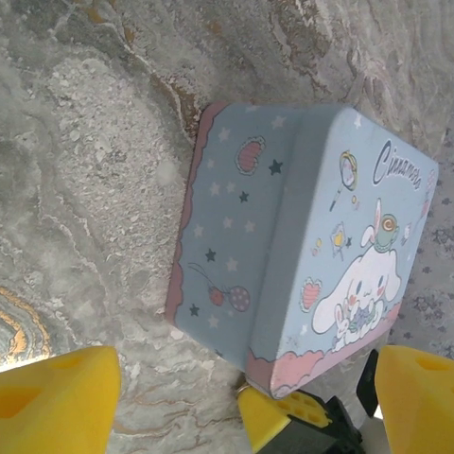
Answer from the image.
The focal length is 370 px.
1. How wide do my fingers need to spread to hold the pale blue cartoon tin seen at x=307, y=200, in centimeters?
12.0 centimeters
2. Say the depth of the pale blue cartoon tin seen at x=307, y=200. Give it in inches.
5.7 inches
